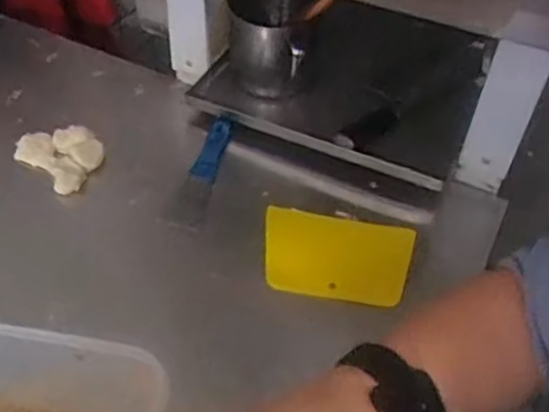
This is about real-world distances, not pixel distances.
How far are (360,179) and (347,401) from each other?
48.1cm

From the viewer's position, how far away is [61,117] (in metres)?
0.840

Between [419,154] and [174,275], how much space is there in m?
0.404

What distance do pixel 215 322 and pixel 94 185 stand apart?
9.05 inches

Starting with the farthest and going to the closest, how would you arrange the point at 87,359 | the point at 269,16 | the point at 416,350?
the point at 269,16
the point at 87,359
the point at 416,350

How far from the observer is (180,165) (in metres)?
0.794

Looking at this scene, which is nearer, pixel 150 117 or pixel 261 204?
pixel 261 204

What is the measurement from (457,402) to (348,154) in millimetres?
455

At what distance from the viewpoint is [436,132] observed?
0.872 metres

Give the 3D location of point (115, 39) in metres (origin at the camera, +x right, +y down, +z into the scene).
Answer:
(-0.330, -0.345, 1.320)

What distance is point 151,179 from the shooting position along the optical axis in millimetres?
769

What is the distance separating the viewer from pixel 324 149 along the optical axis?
78.2 centimetres

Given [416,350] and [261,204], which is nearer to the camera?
[416,350]

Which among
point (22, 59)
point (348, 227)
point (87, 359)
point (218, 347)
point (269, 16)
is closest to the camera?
point (87, 359)

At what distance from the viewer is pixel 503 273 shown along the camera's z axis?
1.273ft

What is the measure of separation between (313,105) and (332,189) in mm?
137

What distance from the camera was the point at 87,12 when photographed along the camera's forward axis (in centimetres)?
127.0

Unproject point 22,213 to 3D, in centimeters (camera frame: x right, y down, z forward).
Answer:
(-28.7, 0.8, 73.1)

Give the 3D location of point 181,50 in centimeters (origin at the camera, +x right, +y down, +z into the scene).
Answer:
(-12.5, -21.0, 86.0)

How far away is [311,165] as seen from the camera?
0.802 metres

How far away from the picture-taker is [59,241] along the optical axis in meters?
0.703

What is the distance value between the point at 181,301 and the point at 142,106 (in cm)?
31.0

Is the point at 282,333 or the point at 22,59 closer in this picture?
the point at 282,333
